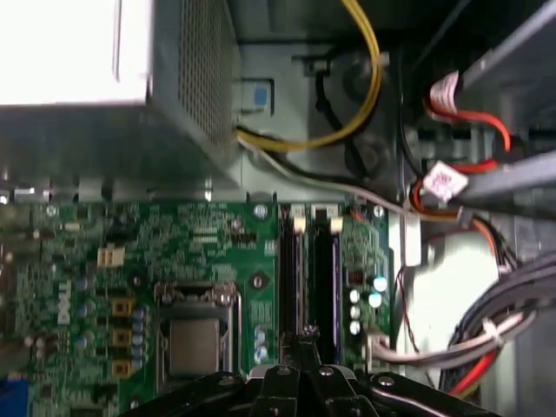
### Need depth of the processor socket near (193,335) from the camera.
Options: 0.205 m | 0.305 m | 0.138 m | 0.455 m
0.205 m

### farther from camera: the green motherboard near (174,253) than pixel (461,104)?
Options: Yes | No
Yes

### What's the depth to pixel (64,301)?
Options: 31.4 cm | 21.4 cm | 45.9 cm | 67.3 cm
21.4 cm

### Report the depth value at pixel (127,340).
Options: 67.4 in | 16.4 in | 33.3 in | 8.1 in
8.1 in

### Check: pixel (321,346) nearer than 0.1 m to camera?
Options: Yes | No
No

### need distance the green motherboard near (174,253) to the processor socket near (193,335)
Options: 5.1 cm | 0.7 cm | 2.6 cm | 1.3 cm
5.1 cm

